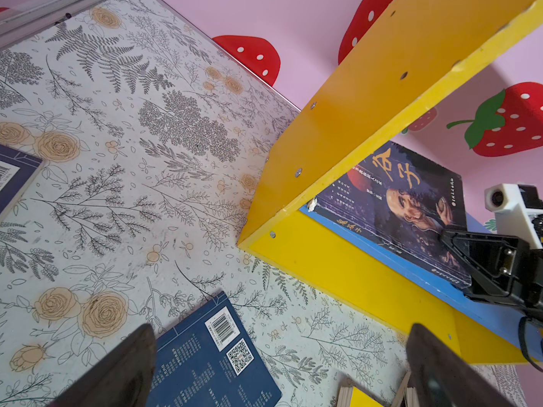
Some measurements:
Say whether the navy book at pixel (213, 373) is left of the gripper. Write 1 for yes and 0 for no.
1
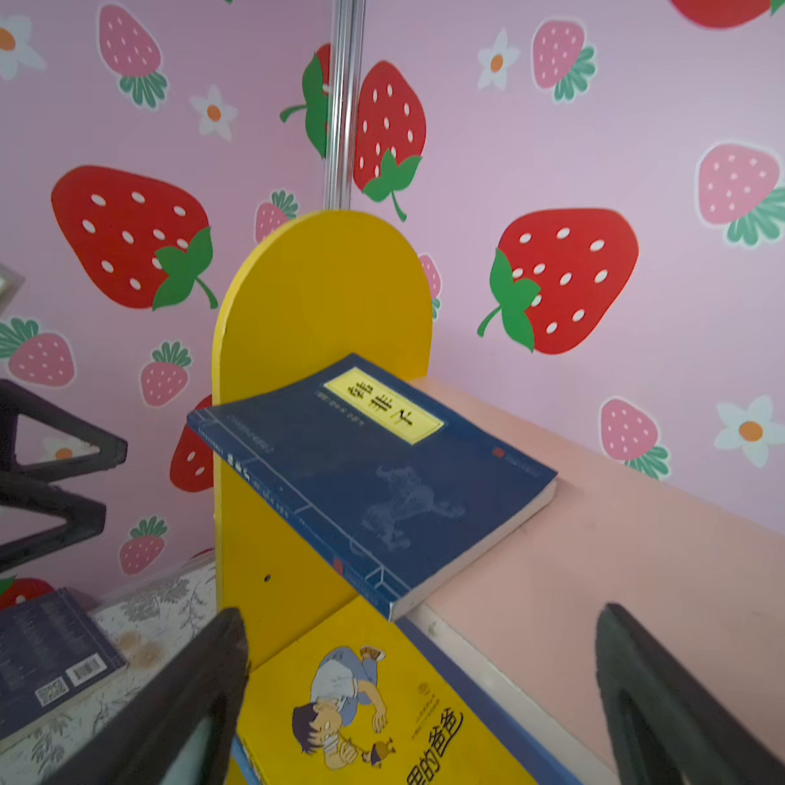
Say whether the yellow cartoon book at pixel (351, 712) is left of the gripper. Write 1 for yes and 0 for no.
1
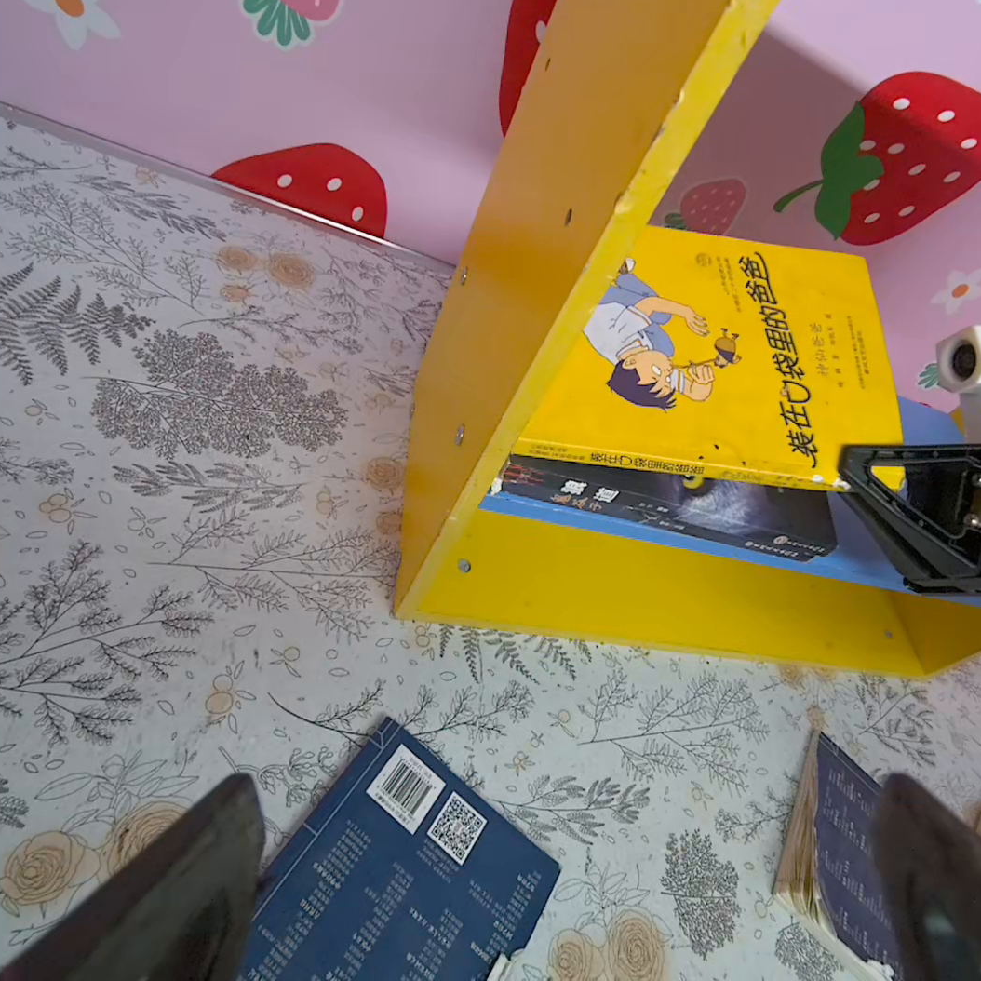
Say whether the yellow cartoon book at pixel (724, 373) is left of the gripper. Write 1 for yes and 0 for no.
0
